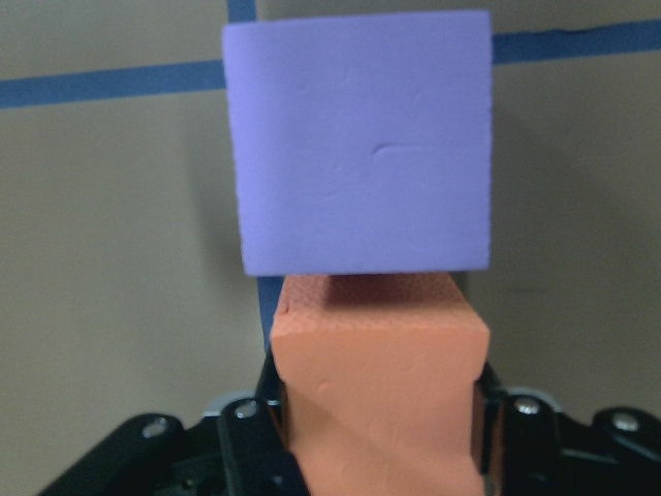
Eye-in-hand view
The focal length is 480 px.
**Tell me the distance between the camera and the orange block located at [377, 383]. Answer in mm. No need to be exact.**
132 mm

**how far away is the purple block located at [362, 140] from the camera in this shot
Answer in mm. No need to be exact.**
111 mm

**Tell me how far into the scene pixel [486, 141] sits, measured from the camera. Answer in mm. No need to be exact.**
109 mm

**How far is pixel [179, 38] from me, looking through this camera (mm)? No need to be exact.**
176 mm

**Guess how far pixel [69, 384] is from the lens. Answer in mm. No need to be exact.**
203 mm

**how far apart the orange block located at [377, 383] and the purple block located at [362, 140]
Answer in mm. No need to be exact.**
65 mm

